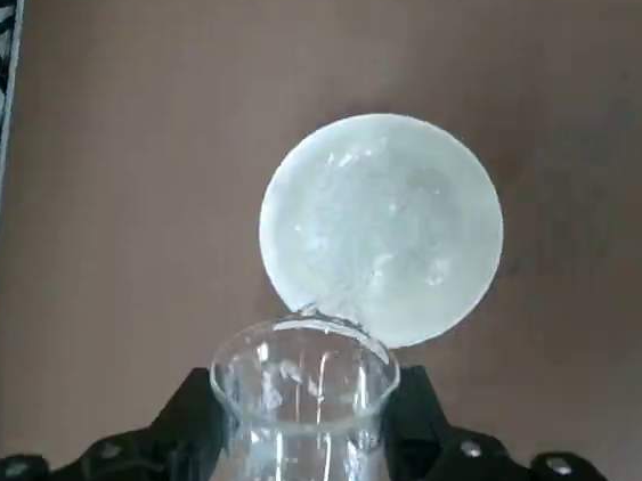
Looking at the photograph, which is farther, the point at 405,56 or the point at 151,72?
the point at 151,72

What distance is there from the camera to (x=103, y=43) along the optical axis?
261 mm

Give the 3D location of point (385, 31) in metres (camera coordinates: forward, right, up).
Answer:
(0.234, 0.035, 0.112)

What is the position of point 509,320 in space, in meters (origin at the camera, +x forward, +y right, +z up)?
(0.264, 0.115, -0.049)

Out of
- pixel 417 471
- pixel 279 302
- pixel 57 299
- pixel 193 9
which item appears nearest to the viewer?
pixel 417 471

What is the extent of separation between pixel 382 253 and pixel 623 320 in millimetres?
153

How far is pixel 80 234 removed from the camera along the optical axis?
11.65 inches

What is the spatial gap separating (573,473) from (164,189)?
254mm

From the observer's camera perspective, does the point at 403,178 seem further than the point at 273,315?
No

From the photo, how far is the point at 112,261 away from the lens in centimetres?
29.7

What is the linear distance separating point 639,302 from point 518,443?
0.388 ft

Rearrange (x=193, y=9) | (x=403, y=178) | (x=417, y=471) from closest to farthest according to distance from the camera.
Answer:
(x=417, y=471) → (x=403, y=178) → (x=193, y=9)

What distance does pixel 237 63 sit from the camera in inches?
9.87

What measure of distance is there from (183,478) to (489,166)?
0.21 m

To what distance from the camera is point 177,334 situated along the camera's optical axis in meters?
0.30

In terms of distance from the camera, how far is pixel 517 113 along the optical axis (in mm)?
233

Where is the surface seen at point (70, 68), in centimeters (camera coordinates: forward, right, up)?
(26.8, -15.0, 10.3)

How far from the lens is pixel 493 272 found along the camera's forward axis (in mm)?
210

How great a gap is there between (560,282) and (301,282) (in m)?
0.15

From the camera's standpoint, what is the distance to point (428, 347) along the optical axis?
27.6 cm

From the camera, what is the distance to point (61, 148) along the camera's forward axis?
0.927 feet

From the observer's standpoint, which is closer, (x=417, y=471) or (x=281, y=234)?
(x=417, y=471)

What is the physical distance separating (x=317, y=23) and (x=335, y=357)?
18.0 centimetres
